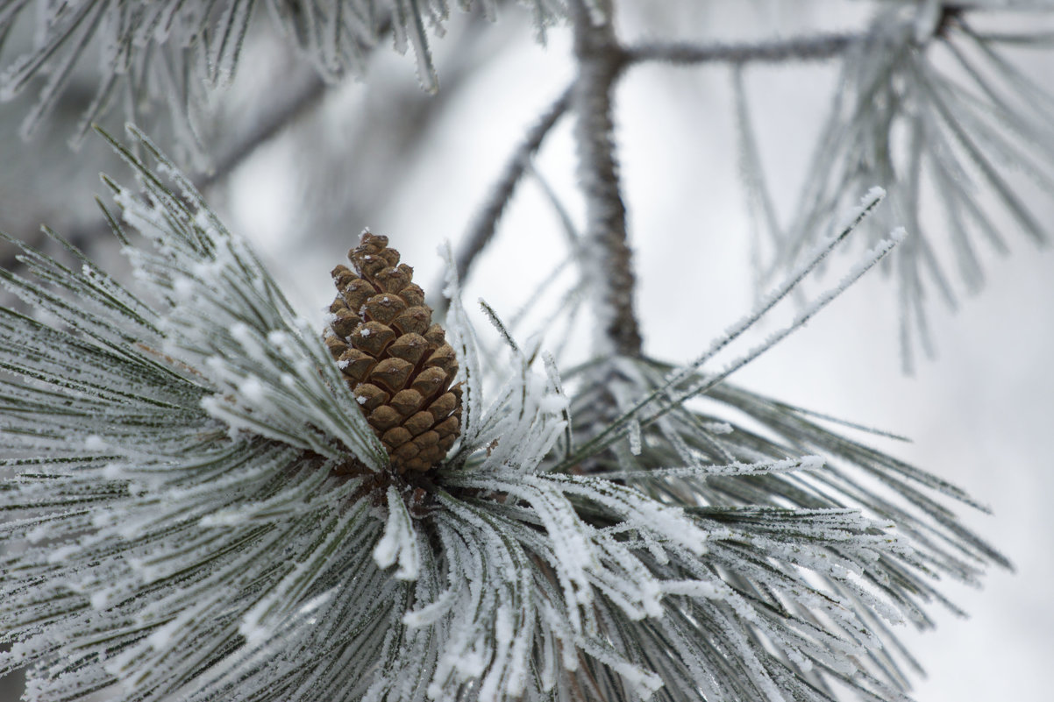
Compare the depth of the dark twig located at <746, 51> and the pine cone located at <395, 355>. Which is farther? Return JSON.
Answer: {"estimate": "dark twig"}
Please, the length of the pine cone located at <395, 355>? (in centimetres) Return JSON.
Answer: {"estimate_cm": 6}
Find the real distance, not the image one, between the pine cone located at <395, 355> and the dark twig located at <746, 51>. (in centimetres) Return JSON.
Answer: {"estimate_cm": 27}
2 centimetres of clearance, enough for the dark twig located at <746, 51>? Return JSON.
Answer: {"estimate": true}
